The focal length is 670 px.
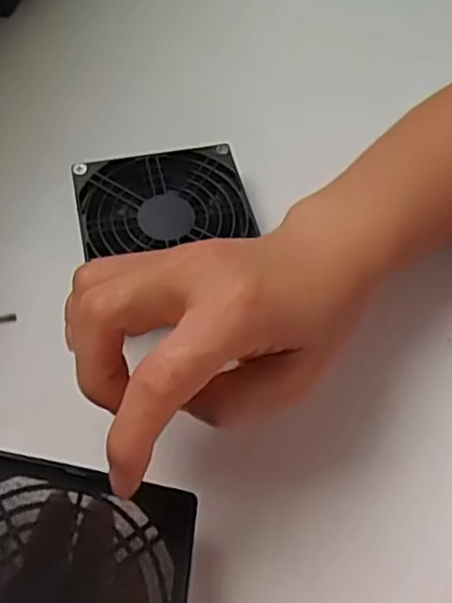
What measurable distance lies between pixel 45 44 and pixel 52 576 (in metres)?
0.565

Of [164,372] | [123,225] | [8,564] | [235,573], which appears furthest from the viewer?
[123,225]

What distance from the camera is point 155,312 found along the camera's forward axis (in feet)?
0.785

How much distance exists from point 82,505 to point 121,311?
0.288 ft

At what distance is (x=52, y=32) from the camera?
0.657 m

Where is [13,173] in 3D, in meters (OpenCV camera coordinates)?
(-0.241, -0.145, 0.727)

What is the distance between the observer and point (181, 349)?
232 millimetres

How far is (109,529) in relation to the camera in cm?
26.8

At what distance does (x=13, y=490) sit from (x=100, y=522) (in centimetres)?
3.6

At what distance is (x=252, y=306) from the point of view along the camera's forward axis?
0.242m

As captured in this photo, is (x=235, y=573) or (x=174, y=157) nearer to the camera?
(x=235, y=573)

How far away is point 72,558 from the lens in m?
0.258

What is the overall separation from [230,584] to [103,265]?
5.69 inches

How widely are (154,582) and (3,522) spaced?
0.060 m

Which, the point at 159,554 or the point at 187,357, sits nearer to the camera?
the point at 187,357

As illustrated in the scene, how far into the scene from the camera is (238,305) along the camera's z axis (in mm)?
240

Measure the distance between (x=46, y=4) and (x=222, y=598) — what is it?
56.4cm

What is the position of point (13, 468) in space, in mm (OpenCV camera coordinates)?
(-85, 66, 270)

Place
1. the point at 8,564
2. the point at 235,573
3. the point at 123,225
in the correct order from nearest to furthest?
the point at 8,564 < the point at 235,573 < the point at 123,225

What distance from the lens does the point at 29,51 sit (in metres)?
0.661

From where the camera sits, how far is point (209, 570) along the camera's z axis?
299 mm

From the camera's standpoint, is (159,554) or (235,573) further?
(235,573)

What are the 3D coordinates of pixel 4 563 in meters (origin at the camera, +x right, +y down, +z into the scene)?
(-0.082, 0.095, 0.252)
